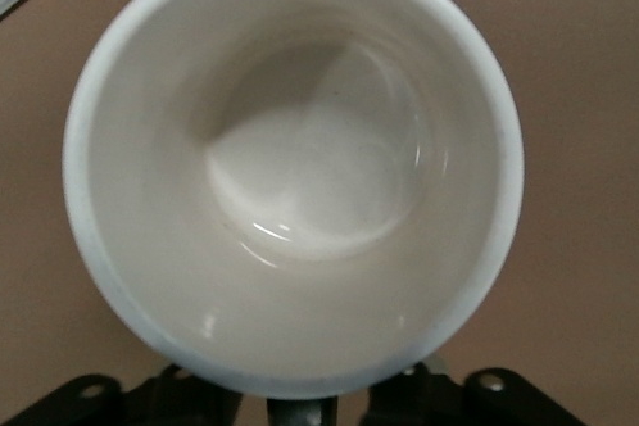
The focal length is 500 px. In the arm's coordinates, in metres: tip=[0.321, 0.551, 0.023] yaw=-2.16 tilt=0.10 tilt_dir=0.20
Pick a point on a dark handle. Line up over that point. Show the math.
Dark handle: at (306, 420)
Going straight down, the gripper lands at: (306, 325)
Error right in the picture ≈ 0.007 m
Error up in the picture ≈ 0.002 m
Picture right, in the arm's axes = (cos(yaw), sin(yaw)) = (cos(-2.16), sin(-2.16)) = (-0.556, -0.831)
Picture up, in the arm's axes = (-sin(yaw), cos(yaw)) = (0.831, -0.556)
Move = error right * picture right + error up * picture up = 0.007 * (-0.556, -0.831) + 0.002 * (0.831, -0.556) = (-0.002, -0.007) m
Target = tip + move = (0.321, 0.551) + (-0.002, -0.007) = (0.319, 0.544) m
Distance to move = sqrt((-0.002)^2 + (-0.007)^2) = 0.007 m
Lined up before moving (within 0.02 m)? 0.007 < 0.02, so yes
